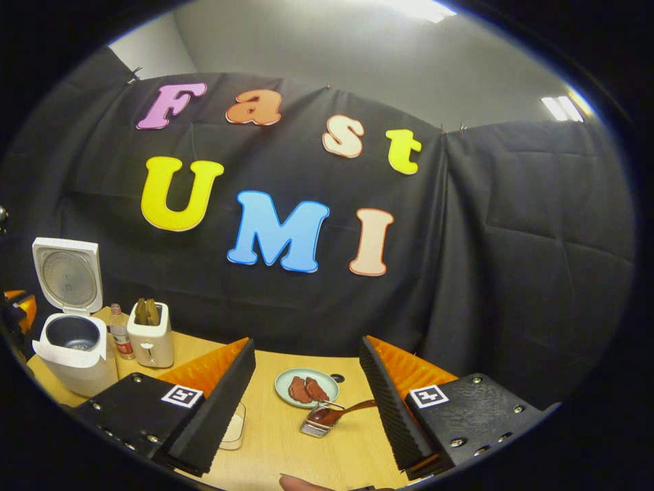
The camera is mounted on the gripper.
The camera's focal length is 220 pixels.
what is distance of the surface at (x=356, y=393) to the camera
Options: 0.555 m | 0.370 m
0.555 m
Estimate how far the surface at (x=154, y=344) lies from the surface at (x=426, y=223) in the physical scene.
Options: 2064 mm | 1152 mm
1152 mm
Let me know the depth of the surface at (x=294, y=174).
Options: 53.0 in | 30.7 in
30.7 in
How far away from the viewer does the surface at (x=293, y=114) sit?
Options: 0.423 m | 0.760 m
0.760 m
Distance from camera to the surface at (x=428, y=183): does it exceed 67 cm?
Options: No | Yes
Yes
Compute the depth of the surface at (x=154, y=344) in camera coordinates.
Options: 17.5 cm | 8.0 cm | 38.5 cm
38.5 cm
